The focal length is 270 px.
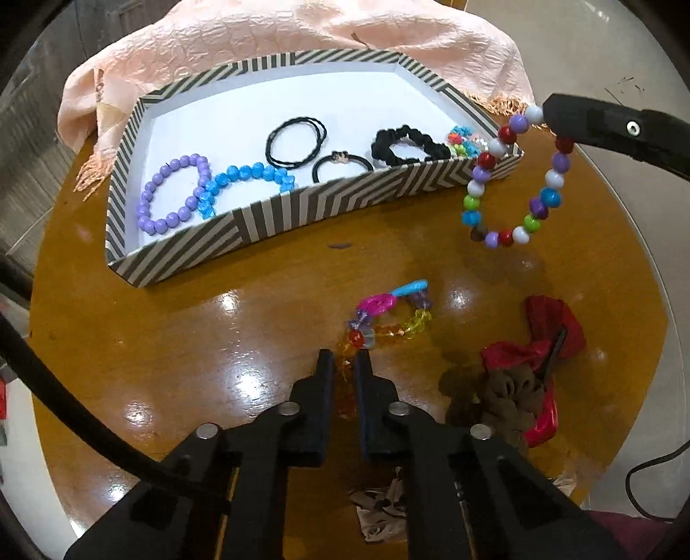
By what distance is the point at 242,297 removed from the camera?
0.462ft

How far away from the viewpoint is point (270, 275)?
0.485 ft

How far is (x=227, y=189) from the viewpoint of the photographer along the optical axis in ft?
0.541

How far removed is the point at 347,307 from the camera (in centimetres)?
14.5

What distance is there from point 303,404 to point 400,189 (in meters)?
0.144

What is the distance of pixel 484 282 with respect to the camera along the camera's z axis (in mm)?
162

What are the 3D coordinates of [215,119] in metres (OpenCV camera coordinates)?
(-0.126, -0.164, 0.195)

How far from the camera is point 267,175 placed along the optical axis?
6.58 inches

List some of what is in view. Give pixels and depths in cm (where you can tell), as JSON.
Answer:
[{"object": "multicoloured bead bracelet", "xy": [512, 181]}, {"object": "striped box", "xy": [276, 215], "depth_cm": 13.6}, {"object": "black scrunchie", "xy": [405, 144], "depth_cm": 20.7}, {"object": "brown scrunchie", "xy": [530, 366]}, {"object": "blue bead bracelet", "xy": [242, 181]}, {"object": "peach fringed cloth", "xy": [301, 34]}]

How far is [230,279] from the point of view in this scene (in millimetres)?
144

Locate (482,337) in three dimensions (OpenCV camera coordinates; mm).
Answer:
(85, 30, 147)

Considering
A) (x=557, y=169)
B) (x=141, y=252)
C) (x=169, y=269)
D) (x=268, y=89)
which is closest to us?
(x=557, y=169)

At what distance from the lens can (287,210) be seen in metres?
0.137

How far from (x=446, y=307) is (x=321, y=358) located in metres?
0.083

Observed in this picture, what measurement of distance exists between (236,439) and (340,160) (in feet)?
0.613

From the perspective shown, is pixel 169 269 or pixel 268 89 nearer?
pixel 169 269

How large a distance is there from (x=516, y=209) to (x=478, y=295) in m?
0.113

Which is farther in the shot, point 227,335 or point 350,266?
point 350,266
